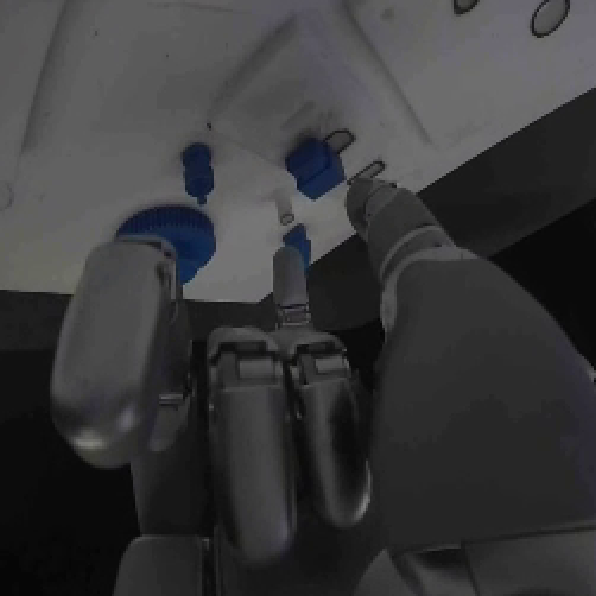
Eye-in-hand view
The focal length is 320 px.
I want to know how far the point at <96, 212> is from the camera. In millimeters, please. 155
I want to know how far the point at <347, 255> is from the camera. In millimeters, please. 318
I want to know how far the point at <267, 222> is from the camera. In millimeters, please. 221
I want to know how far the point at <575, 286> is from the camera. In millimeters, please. 919
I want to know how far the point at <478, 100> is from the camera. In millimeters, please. 146
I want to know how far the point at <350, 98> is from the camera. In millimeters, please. 131
